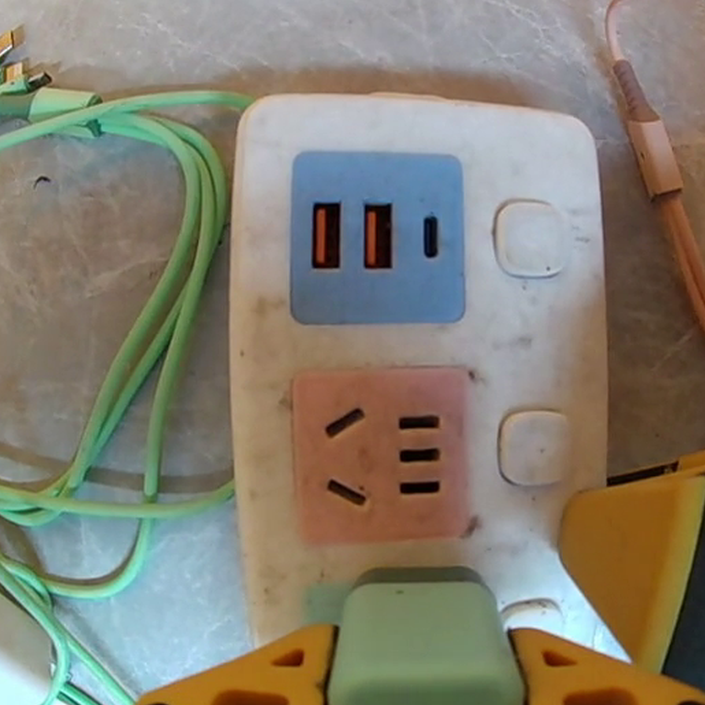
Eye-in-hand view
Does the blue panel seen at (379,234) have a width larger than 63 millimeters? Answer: No
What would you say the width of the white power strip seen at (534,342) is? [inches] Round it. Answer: Just about 3 inches.
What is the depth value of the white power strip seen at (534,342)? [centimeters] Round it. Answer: That's 11 centimeters.
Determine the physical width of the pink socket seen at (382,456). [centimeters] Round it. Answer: That'd be about 3 centimeters.
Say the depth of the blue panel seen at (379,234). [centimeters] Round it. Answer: Somewhere near 11 centimeters.
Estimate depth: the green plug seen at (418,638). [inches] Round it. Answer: Looks like 3 inches.
